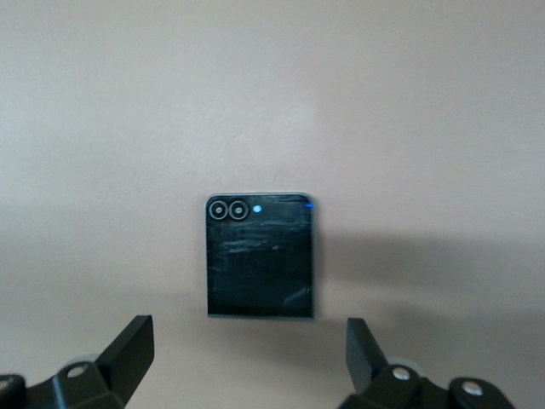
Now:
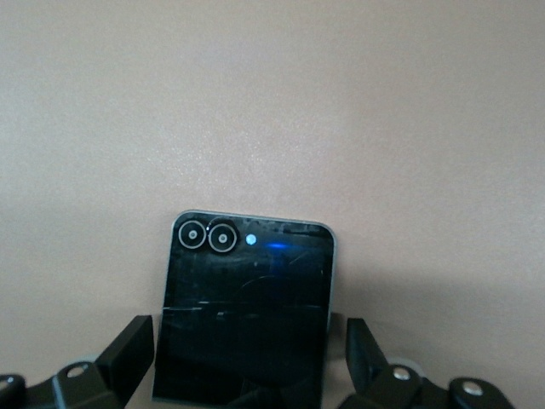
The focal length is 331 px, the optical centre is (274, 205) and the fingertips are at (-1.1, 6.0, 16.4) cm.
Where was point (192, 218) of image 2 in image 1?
[217, 199]
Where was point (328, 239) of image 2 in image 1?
[308, 203]
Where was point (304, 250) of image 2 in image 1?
[293, 212]
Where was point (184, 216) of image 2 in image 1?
[211, 199]
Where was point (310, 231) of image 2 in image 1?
[295, 199]
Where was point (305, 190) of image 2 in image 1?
[292, 170]
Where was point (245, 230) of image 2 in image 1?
[253, 203]
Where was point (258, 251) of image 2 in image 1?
[263, 216]
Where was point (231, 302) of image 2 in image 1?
[250, 252]
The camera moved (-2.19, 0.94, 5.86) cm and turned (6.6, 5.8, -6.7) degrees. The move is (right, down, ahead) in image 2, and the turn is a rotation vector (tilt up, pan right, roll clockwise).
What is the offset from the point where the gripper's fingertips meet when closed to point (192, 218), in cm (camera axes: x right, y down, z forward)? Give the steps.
Match in image 1: (217, 199)
Lens distortion: small
Corrected for the turn = (217, 199) rotated by (-6.6, -5.8, 6.7) degrees = (180, 229)
Disparity in x = 180 - 192 = -12 px
Pixels from centre = 180 - 274 = -94 px
Depth = (focal length · move right - pixels from centre · move ahead) / disparity = (331 · (-2.19) - (-94) · 5.86) / (-12) = (-724.89 - (-550.84)) / (-12) = -174.05 / (-12) = 14.5 cm
Right of the camera = (x - centre x) · depth / focal length = (192 - 274) · 14.5 / 331 = -3.6 cm
Down from the camera = (y - centre y) · depth / focal length = (218 - 205) · 14.5 / 331 = 0.6 cm
From the fingertips = (right, down, depth) - fingertips = (-3.6, 0.6, 14.5) - (-1.1, 6.0, 16.4) = (-2.5, -5.4, -1.9) cm
Would the fingertips close on that exact spot? no
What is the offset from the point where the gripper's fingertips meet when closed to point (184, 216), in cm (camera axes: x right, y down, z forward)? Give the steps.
Match in image 1: (211, 199)
Lens distortion: small
Corrected for the turn = (211, 199) rotated by (-6.6, -5.8, 6.7) degrees = (174, 228)
Disparity in y = 228 - 216 = 12 px
Pixels from centre = 228 - 205 = 23 px
Depth = (focal length · move down - pixels from centre · move ahead) / disparity = (331 · 0.94 - 23 · 5.86) / 12 = (311.14 - 134.78) / 12 = 176.36 / 12 = 14.7 cm
Right of the camera = (x - centre x) · depth / focal length = (184 - 274) · 14.7 / 331 = -4.0 cm
Down from the camera = (y - centre y) · depth / focal length = (216 - 205) · 14.7 / 331 = 0.5 cm
From the fingertips = (right, down, depth) - fingertips = (-4.0, 0.5, 14.7) - (-1.1, 6.0, 16.4) = (-2.9, -5.5, -1.7) cm
Would the fingertips close on that exact spot? no
